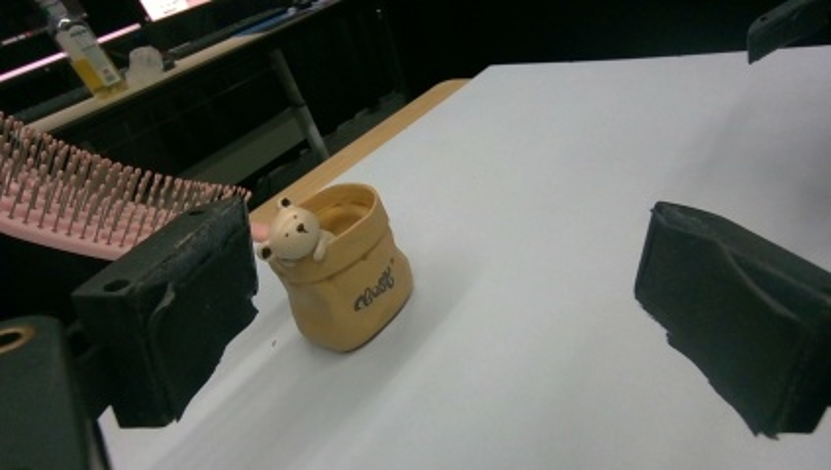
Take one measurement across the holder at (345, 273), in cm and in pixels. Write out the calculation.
True size ≈ 10.1 cm
Edge pixels: (308, 198), (374, 336)
Apparent size = √((374 − 308)² + (336 − 198)²) = 153 px
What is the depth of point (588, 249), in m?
0.28
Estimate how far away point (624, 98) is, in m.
0.43
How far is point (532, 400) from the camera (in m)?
0.21
